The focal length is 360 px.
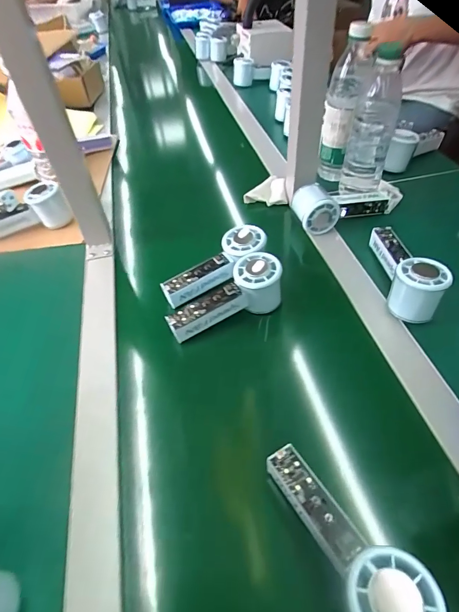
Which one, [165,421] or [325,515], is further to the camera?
[165,421]

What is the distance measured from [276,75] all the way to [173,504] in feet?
3.900

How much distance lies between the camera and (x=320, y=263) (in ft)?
1.836

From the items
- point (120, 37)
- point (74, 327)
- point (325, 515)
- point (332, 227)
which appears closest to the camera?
point (325, 515)

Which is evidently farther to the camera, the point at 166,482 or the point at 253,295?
the point at 166,482

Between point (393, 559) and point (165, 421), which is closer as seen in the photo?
point (393, 559)

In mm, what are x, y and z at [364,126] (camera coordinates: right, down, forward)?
(192, -254, 508)

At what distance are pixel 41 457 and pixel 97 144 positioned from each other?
2.000ft

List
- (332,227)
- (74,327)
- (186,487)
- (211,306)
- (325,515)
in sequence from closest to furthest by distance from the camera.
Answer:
(325,515), (211,306), (332,227), (74,327), (186,487)

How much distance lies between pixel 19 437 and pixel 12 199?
37.9 cm

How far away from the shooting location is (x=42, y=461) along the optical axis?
59.1cm

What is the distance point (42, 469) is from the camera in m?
0.588

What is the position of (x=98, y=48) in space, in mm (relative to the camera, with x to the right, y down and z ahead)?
(-461, -909, 1268)

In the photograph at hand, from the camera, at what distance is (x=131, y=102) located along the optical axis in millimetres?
2441

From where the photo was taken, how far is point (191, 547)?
93.0 centimetres

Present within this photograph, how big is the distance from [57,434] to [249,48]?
1.120m

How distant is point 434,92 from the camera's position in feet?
4.023

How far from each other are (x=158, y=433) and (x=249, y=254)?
2.625ft

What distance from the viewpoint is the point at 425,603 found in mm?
221

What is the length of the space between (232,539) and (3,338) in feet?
2.499

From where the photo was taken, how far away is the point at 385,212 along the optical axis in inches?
22.65

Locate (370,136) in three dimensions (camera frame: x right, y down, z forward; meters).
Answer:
(0.199, -0.239, 0.506)

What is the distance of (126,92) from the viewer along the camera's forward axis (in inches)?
91.93
